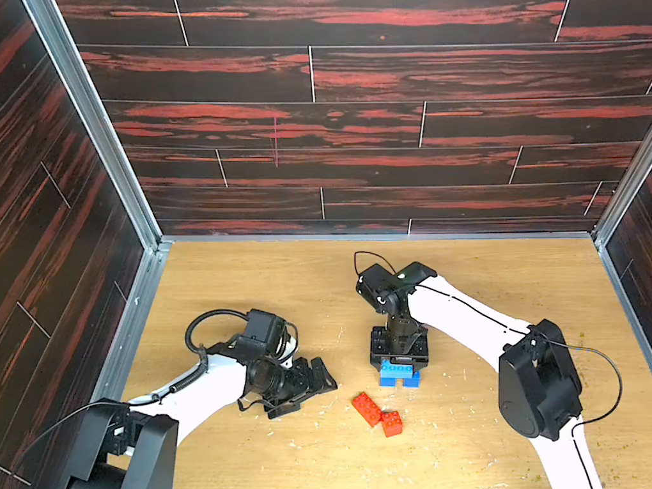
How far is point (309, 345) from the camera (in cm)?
103.2
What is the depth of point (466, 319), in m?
0.63
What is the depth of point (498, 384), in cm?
58.9
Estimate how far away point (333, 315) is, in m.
1.07
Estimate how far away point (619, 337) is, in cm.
103.2
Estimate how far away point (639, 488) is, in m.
0.84
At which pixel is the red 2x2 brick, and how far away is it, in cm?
(393, 424), 87.4 cm
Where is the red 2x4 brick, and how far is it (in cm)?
(369, 411), 91.0 cm
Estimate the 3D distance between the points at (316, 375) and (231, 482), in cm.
25.7
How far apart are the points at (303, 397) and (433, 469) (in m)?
0.28
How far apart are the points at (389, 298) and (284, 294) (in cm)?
45.6
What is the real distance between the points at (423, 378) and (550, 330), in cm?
42.7
